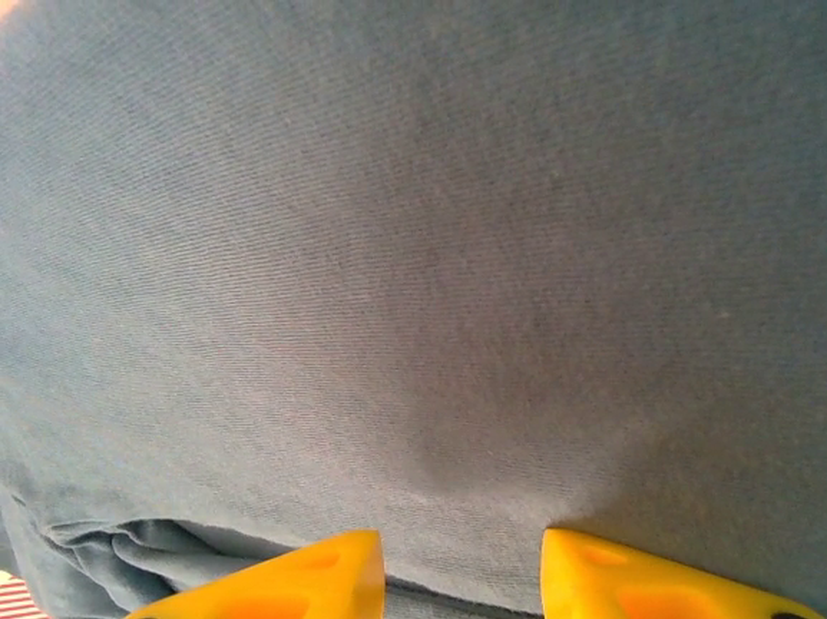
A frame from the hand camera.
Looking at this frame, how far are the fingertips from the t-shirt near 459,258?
5.2 centimetres.
